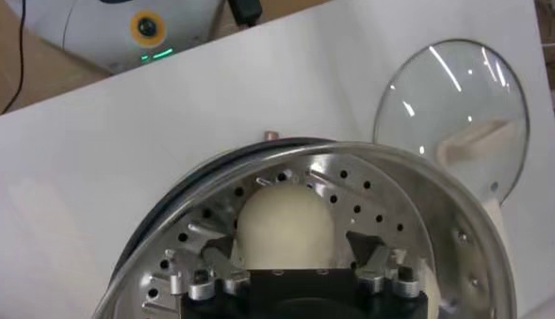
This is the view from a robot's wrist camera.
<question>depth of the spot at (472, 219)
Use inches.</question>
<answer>8.6 in</answer>
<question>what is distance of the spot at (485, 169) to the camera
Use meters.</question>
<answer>0.485 m</answer>
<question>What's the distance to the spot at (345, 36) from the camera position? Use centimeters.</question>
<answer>41.0 cm</answer>
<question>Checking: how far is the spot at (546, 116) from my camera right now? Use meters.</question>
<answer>0.515 m</answer>
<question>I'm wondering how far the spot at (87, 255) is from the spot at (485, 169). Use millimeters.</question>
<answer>568 mm</answer>
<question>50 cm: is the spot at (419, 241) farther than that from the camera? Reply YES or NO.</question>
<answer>NO</answer>
